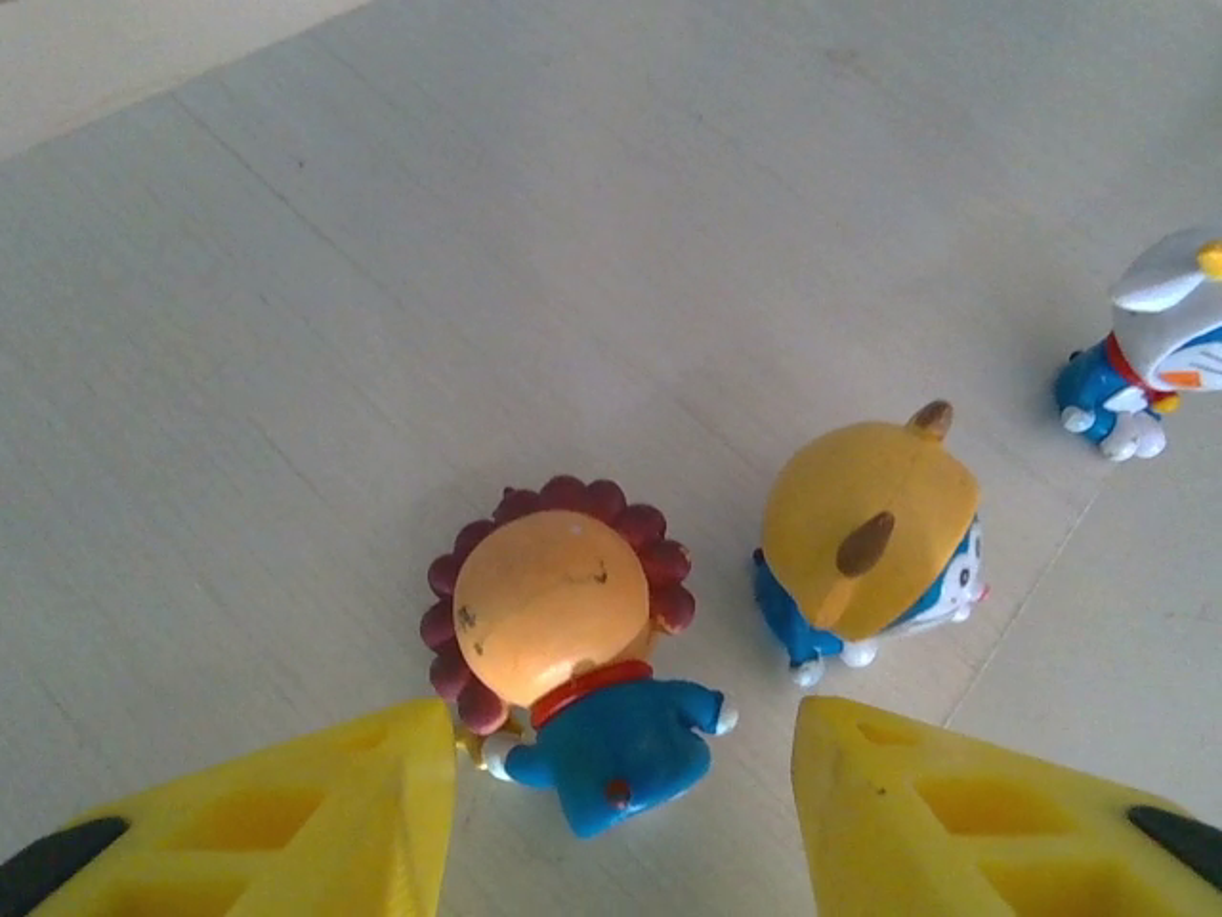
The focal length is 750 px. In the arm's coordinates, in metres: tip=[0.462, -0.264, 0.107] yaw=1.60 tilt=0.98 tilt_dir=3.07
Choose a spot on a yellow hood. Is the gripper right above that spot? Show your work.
Yellow hood: at (869, 545)
Where the gripper would land: (624, 737)
Error right in the image ≈ 0.026 m
Error up in the image ≈ 0.017 m
Image right, in the arm's axes = (cos(yaw), sin(yaw)) = (cos(1.60), sin(1.60)) = (-0.029, 1.000)
Image up, in the arm's axes = (-sin(yaw), cos(yaw)) = (-1.000, -0.029)
Move = error right × image right + error up × image up = 0.026 × (-0.029, 1.000) + 0.017 × (-1.000, -0.029) = (-0.018, 0.026) m
Goal = tip + move = (0.462, -0.264) + (-0.018, 0.026) = (0.444, -0.238) m
Length of the move = √((-0.018)² + 0.026²) = 0.032 m
Lined up (within 0.02 m)? 0.032 ≥ 0.02, so no
